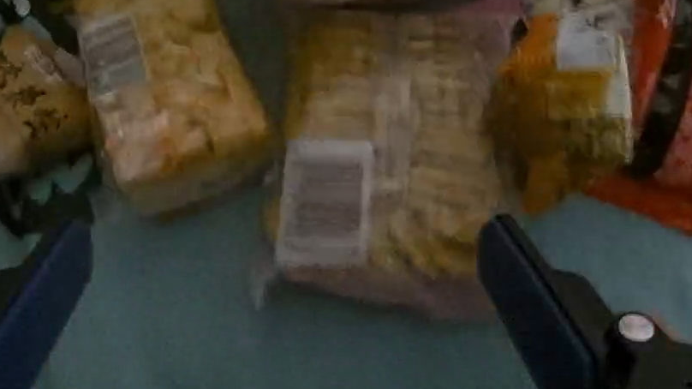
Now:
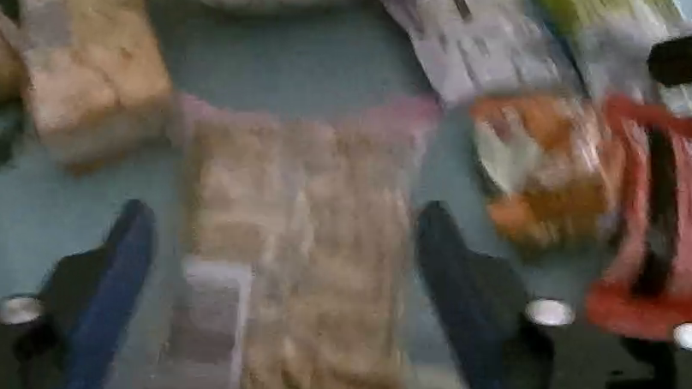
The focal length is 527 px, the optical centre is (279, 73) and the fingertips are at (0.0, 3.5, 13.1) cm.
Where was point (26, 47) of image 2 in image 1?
[91, 85]
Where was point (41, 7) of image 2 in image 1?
[102, 36]
